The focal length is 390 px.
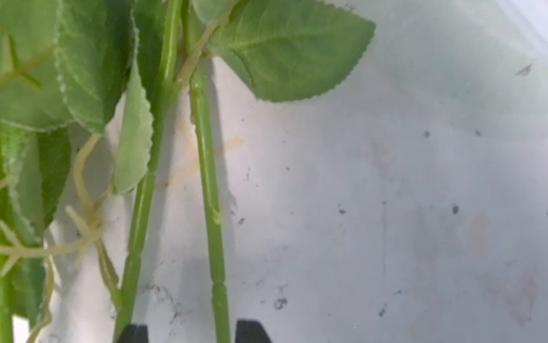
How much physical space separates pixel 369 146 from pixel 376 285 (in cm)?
4.9

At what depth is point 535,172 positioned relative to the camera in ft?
0.65

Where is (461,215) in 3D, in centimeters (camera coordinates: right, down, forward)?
(7.1, 1.5, 18.0)

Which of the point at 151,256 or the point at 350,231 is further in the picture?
the point at 350,231

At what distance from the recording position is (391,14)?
155 millimetres

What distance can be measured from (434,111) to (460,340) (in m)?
0.09

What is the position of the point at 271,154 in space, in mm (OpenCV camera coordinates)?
(-2, -6, 139)

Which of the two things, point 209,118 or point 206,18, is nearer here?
point 206,18

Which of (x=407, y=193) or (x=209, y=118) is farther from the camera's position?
(x=407, y=193)

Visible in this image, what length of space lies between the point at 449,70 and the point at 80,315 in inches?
6.28

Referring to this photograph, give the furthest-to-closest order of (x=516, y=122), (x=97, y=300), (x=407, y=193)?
(x=516, y=122) → (x=407, y=193) → (x=97, y=300)

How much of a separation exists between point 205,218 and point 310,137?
0.152ft

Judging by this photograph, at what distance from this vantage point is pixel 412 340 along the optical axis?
0.17 m

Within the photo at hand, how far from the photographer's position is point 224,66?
12.7 cm

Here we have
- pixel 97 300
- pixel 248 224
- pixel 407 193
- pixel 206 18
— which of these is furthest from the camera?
pixel 407 193

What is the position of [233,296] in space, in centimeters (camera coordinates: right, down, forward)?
(-1.5, 3.9, 13.8)

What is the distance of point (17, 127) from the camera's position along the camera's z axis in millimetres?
70

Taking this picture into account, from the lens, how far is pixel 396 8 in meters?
0.16

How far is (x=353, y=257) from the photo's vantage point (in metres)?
0.16

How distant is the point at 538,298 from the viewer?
0.670 feet

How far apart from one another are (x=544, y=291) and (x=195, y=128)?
0.17 m

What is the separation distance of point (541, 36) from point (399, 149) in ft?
0.28

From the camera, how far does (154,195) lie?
121 mm
